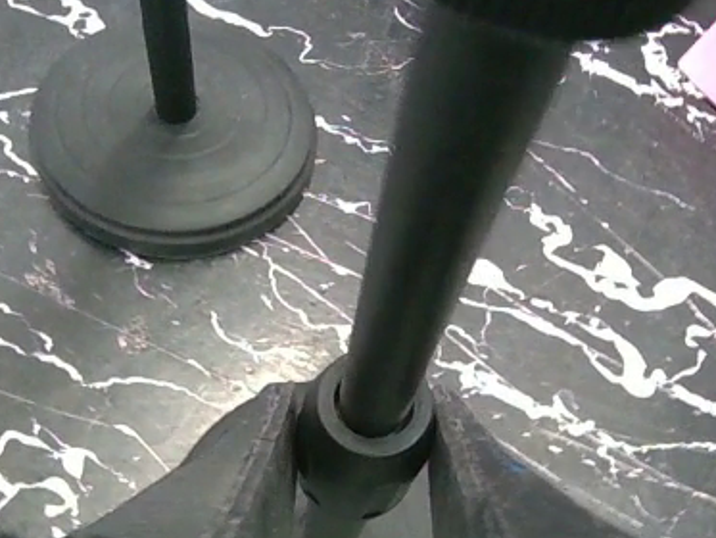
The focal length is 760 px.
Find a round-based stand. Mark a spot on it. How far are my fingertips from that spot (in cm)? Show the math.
Where the fingertips would meet: at (364, 403), depth ≈ 14.9 cm
Round-based stand: at (154, 189), depth ≈ 28.6 cm
Forward = object depth - fingertip depth = 28.6 - 14.9 = 13.7 cm
Right of the fingertips ≈ -8.1 cm
Down from the fingertips ≈ -6.5 cm
Total distance = √(forward² + right² + down²) = √(13.7² + (-8.1)² + (-6.5)²) = 17.2 cm
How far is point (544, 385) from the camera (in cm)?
30.0
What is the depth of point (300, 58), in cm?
35.0
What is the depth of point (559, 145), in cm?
35.6
